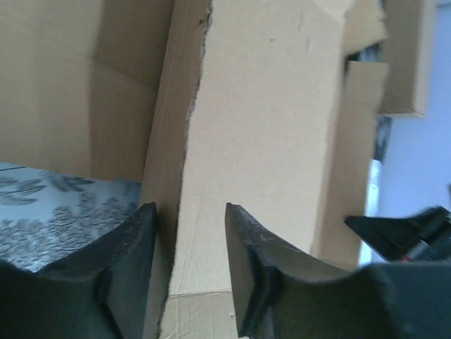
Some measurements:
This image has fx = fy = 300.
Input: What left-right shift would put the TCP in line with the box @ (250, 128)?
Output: 4.6 cm right
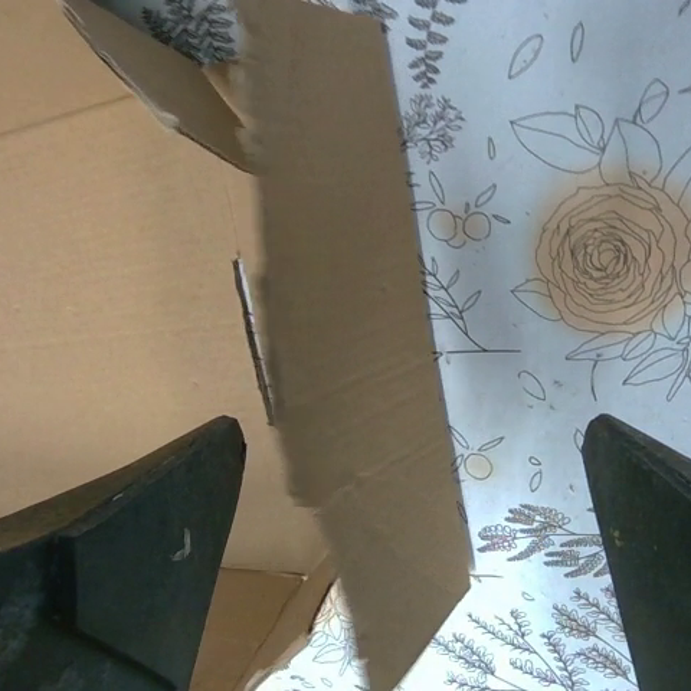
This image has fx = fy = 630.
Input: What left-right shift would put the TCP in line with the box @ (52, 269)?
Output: 14.2 cm left
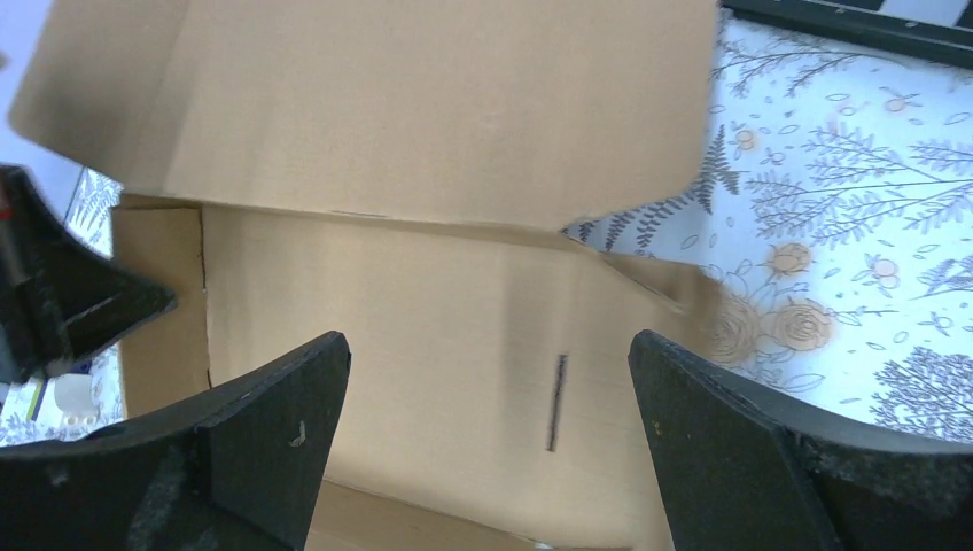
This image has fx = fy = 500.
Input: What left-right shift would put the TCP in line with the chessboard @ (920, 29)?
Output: 23.5 cm right
